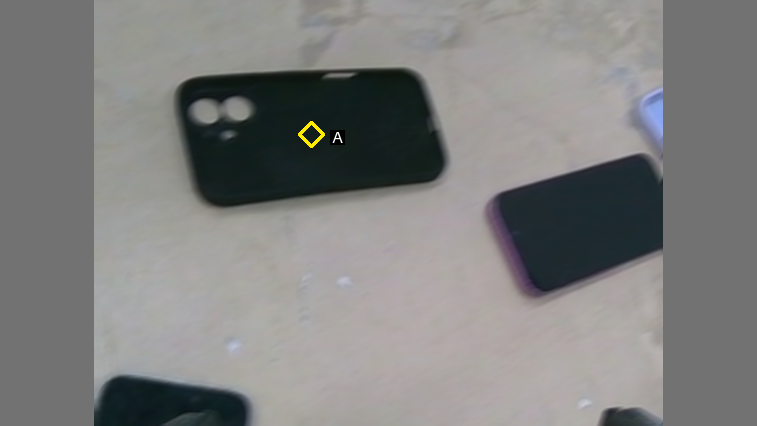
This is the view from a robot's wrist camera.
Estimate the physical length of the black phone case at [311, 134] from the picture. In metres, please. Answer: roughly 0.151 meters
